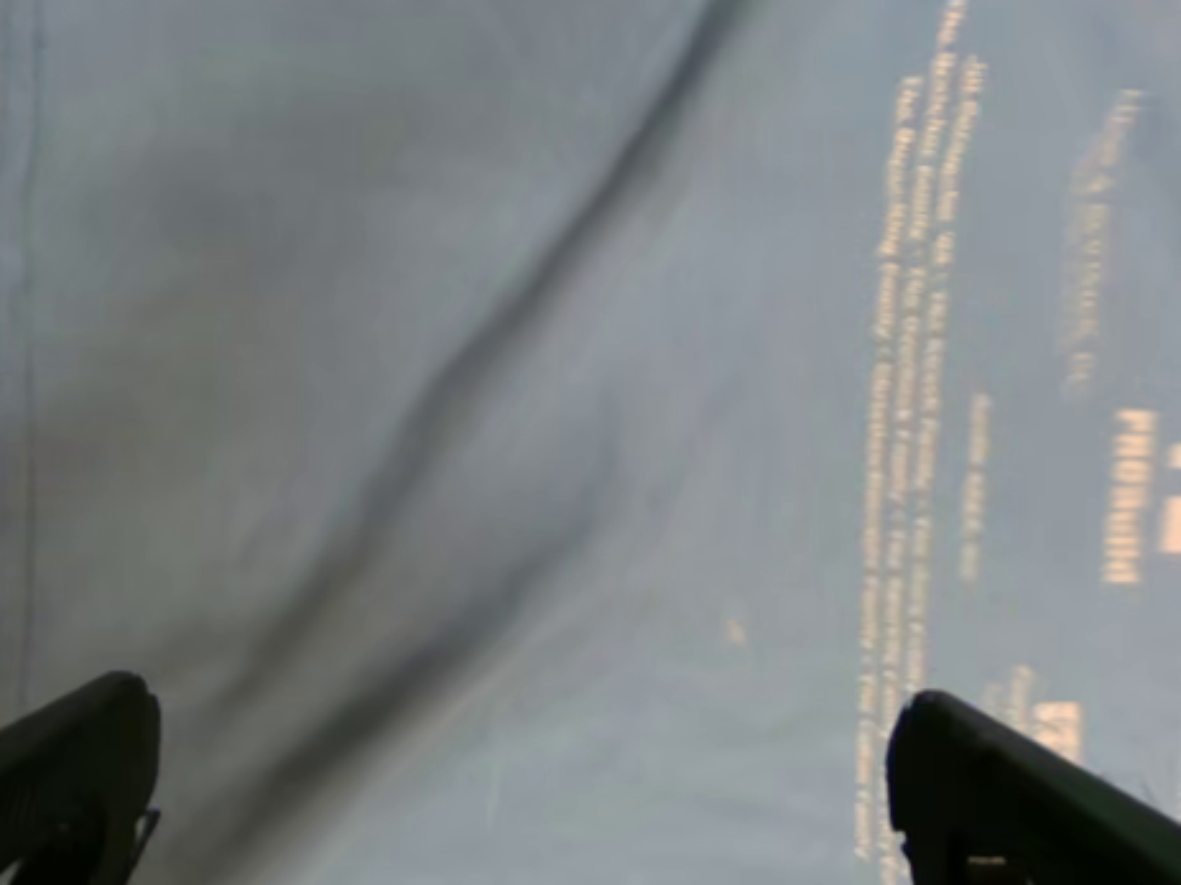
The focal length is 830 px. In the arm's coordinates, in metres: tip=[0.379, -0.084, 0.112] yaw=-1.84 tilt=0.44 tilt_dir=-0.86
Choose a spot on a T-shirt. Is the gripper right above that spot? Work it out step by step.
T-shirt: at (649, 358)
Where the gripper would land: (407, 519)
Offset right in the image ≈ 0.065 m
Offset up in the image ≈ 0.041 m
Image right, in the arm's axes = (cos(yaw), sin(yaw)) = (cos(-1.84), sin(-1.84)) = (-0.266, -0.964)
Image up, in the arm's axes = (-sin(yaw), cos(yaw)) = (0.964, -0.266)
Move = offset right × image right + offset up × image up = 0.065 × (-0.266, -0.964) + 0.041 × (0.964, -0.266) = (0.022, -0.074) m
Goal = tip + move = (0.379, -0.084) + (0.022, -0.074) = (0.401, -0.158) m
Distance to move = √(0.022² + (-0.074)²) = 0.077 m
Lined up (within 0.02 m)? 0.077 ≥ 0.02, so no
